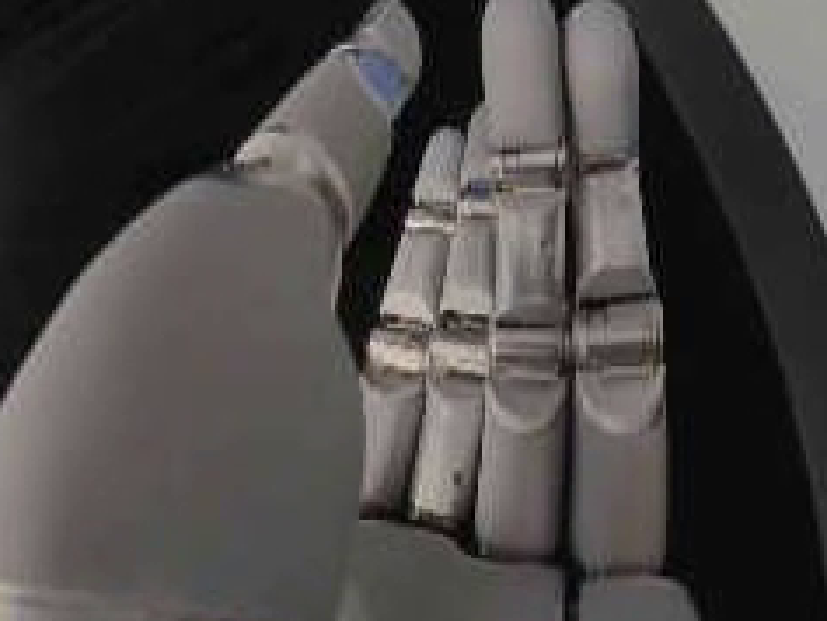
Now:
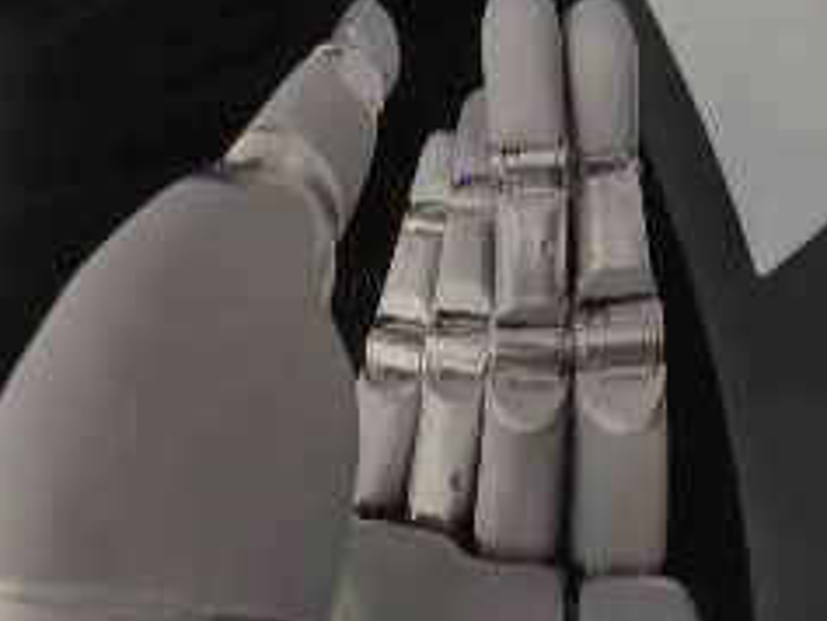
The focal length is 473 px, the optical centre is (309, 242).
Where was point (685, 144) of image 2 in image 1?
[726, 105]
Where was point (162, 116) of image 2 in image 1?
[163, 151]
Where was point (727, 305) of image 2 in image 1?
[789, 287]
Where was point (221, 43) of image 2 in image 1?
[219, 69]
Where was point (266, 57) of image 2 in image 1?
[265, 78]
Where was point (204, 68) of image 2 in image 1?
[203, 96]
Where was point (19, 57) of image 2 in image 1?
[20, 106]
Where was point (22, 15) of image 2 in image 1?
[21, 64]
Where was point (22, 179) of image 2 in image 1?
[29, 228]
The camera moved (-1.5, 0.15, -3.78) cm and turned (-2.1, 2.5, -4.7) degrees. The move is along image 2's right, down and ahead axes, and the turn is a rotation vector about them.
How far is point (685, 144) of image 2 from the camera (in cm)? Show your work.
In image 1: (726, 105)
Lens distortion: too large to triangulate
Depth by eye ≈ 22.1 cm
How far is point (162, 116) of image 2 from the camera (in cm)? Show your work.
In image 1: (163, 151)
Lens distortion: too large to triangulate
Depth by eye ≈ 99.3 cm
